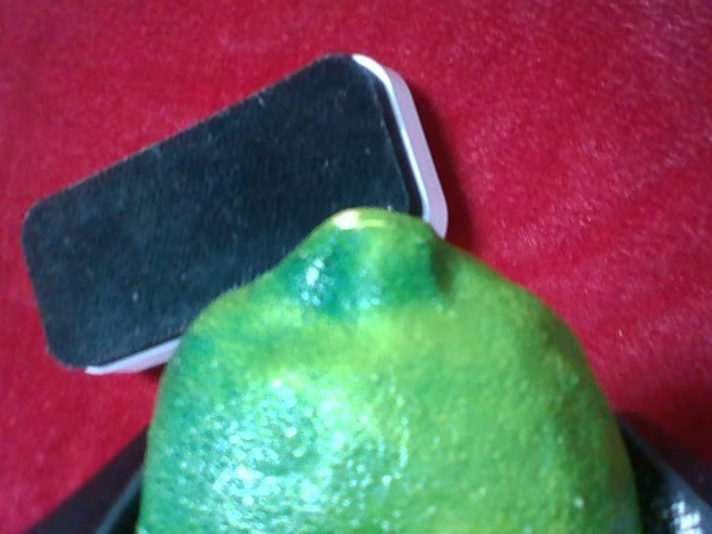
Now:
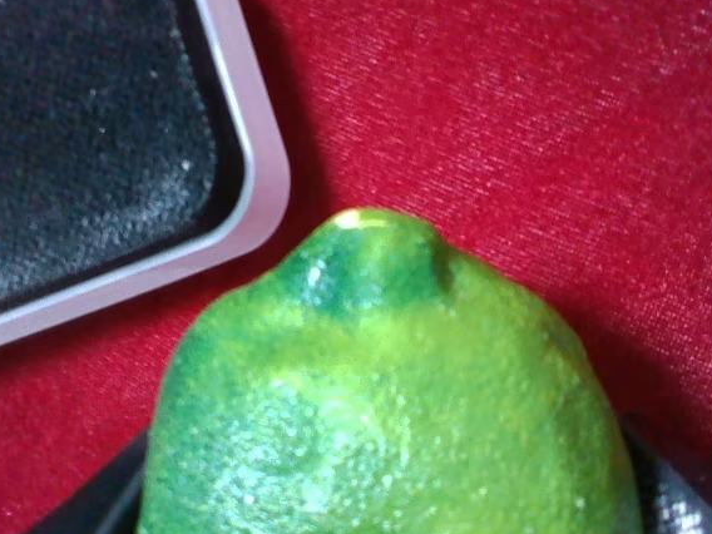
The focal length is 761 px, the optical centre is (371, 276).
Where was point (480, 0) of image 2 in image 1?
[581, 92]
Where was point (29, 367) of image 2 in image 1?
hidden
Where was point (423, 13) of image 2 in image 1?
[539, 100]
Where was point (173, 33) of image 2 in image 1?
[381, 123]
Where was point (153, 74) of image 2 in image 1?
[368, 151]
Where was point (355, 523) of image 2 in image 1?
moved
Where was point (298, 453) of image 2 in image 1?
moved
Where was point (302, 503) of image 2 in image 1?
moved
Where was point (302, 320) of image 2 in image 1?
moved
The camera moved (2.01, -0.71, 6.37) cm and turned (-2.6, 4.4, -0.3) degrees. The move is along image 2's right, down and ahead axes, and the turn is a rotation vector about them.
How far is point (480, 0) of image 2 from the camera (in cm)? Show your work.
Match in image 1: (581, 92)
Lens distortion: small
Without the rotation = (581, 92) rotated by (2.6, -4.4, 0.3) degrees = (522, 60)
Parallax in y = 60 − 0 = 60 px
Pixels from centre = 60 − 276 = -216 px
Depth = (focal length × move down − pixels from centre × move ahead) ÷ parallax = (761 × (-0.71) − (-216) × 6.37) ÷ 60 = (-540.31 − (-1375.92)) ÷ 60 = 835.61 ÷ 60 = 13.9 cm
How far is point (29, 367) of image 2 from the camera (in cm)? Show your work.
Match in image 1: hidden, so can't triangulate
Depth by eye ≈ 17.2 cm
